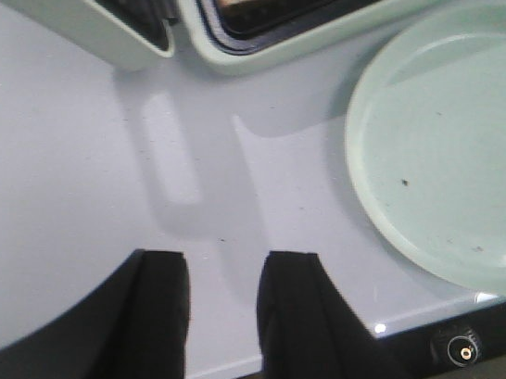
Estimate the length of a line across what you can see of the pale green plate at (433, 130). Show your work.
True span ≈ 17.2 cm
Opposite edges: (433, 17), (433, 272)
Span in pixels = 272 - 17 = 255 px
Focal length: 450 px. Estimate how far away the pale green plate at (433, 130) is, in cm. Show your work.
Distance = focal length × true span / span in pixels = 450 × 17.2 / 255 = 30.4 cm
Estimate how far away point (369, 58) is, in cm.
33.8
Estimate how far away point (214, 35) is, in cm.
30.2
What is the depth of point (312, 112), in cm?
34.1
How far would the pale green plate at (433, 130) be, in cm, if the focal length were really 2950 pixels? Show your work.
Distance = focal length × true span / span in pixels = 2950 × 17.2 / 255 = 199.0 cm
